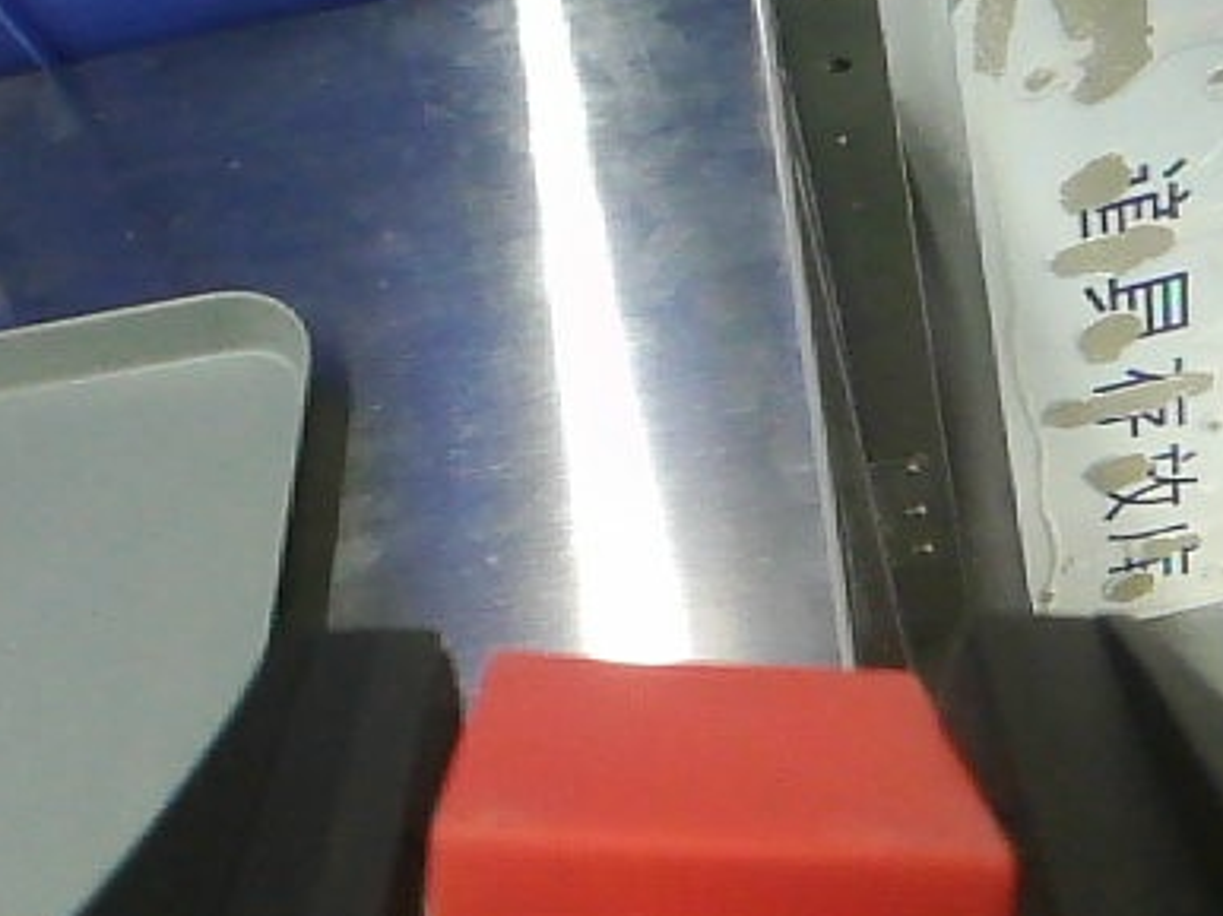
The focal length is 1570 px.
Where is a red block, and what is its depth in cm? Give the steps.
Pixel: (704, 816)
Edge pixels: (429, 884), (1018, 884)
Size in pixels = 1018 - 429 = 589 px
Real size ≈ 3.3 cm
Distance from the camera = focal length × real size / size in pixels = 1570 × 3.3 / 589 = 8.8 cm
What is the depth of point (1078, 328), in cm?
98.7
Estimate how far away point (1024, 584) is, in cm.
118.6
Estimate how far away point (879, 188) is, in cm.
83.3
